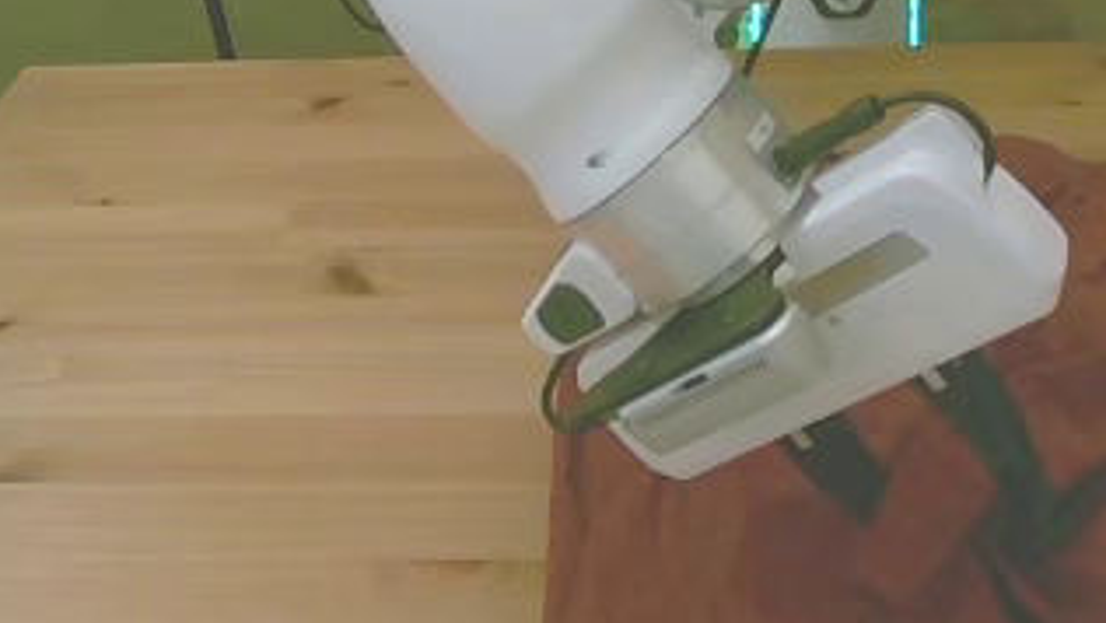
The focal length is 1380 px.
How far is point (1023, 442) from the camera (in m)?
0.52
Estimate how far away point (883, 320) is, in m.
0.49
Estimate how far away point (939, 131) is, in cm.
45.9
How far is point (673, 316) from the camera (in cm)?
52.5
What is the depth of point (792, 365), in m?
0.52
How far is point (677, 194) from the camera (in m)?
0.47
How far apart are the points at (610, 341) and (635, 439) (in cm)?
5.8
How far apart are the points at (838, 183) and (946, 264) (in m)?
0.05
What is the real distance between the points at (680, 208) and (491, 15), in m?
0.09
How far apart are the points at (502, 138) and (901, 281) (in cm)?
14.7
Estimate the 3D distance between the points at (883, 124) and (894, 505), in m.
0.18
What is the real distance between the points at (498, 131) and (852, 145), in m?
0.12
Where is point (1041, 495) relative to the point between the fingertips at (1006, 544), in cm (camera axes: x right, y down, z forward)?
0.4, -2.8, -3.3
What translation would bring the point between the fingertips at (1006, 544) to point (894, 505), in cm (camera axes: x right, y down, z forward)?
-4.4, -1.4, 0.4
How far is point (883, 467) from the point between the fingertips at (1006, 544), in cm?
5.6
